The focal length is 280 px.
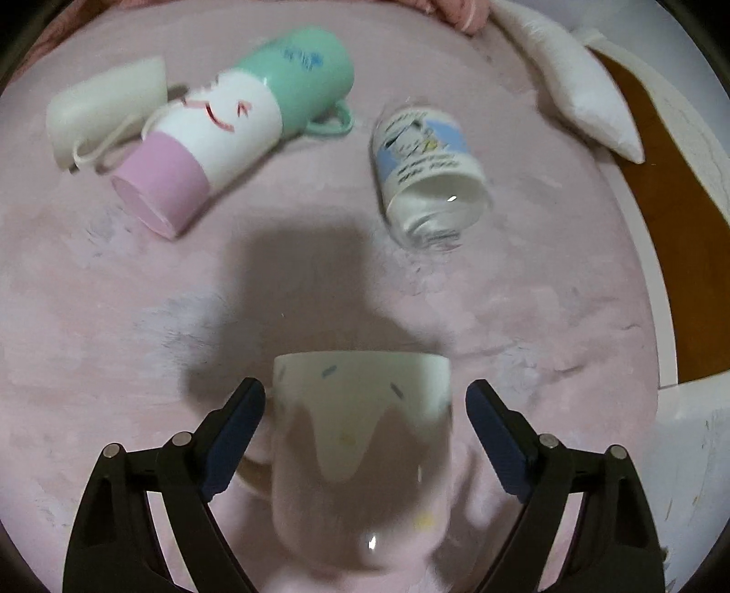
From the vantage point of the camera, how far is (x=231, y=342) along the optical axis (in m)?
0.150

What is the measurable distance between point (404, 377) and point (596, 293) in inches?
16.47

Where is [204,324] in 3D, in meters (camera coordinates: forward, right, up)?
(0.147, -0.094, -0.012)

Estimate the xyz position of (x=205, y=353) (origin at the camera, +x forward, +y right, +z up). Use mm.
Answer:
(143, -91, -28)

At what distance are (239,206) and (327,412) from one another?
0.157 metres

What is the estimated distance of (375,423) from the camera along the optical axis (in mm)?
87

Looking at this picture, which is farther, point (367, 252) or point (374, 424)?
point (367, 252)

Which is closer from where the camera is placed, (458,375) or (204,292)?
(204,292)

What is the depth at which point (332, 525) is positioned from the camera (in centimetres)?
7.5

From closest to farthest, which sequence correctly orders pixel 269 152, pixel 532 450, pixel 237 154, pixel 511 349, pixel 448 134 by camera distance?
pixel 532 450, pixel 237 154, pixel 448 134, pixel 269 152, pixel 511 349

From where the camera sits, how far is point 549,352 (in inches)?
9.43

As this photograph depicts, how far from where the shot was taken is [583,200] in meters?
0.416

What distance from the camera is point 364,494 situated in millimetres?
79

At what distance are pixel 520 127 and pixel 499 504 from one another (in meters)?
0.595

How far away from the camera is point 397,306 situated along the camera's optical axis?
0.196 metres

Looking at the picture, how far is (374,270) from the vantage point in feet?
0.651

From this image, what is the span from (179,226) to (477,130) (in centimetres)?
38.6

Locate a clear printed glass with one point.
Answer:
[424,169]
